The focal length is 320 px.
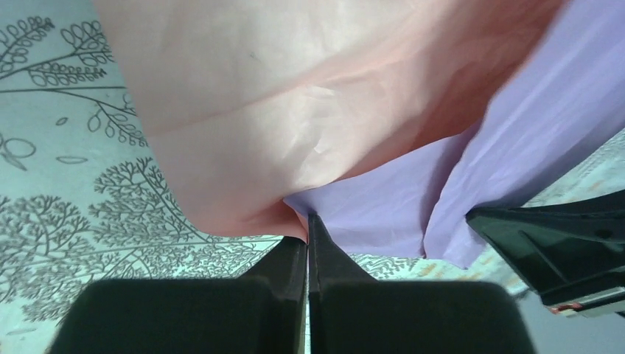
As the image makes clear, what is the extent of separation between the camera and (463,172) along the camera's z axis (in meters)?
0.182

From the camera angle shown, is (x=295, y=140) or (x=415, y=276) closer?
(x=295, y=140)

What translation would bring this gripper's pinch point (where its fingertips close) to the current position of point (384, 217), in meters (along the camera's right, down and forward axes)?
(0.041, 0.002, 0.025)

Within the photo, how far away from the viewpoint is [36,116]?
0.079 metres

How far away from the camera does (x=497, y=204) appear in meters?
0.248

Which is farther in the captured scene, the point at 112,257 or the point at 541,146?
the point at 541,146

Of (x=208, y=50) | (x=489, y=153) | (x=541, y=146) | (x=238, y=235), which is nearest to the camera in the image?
(x=208, y=50)

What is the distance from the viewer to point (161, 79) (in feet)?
0.275

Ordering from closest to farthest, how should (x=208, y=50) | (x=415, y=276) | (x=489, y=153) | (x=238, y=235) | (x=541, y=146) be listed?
(x=208, y=50) < (x=238, y=235) < (x=489, y=153) < (x=541, y=146) < (x=415, y=276)

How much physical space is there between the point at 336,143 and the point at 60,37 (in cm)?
8.8

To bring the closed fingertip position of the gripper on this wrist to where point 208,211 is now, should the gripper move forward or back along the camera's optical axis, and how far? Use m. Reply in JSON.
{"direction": "back", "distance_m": 0.029}

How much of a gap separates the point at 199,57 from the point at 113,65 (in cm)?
2.1

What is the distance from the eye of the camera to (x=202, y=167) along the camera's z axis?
10.8cm

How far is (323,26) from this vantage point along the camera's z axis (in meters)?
0.091

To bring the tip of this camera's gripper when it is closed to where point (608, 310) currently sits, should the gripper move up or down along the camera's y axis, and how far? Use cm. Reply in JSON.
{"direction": "down", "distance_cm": 7.1}

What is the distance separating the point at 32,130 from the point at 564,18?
0.194m

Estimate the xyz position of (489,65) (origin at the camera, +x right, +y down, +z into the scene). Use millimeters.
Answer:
(76, -50, 137)

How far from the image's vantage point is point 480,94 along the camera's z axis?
0.146 m

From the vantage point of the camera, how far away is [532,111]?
171 millimetres

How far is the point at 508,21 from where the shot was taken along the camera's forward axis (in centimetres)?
12.6

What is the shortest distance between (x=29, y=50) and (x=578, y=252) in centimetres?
30.4

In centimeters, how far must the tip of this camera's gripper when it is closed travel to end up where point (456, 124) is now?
8.4

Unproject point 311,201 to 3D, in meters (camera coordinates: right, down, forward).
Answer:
(-0.001, 0.009, 0.141)

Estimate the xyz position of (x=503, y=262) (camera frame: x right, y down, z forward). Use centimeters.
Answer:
(24.3, 10.6, 40.3)

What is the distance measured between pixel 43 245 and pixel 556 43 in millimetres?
218

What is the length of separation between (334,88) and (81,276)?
0.115 meters
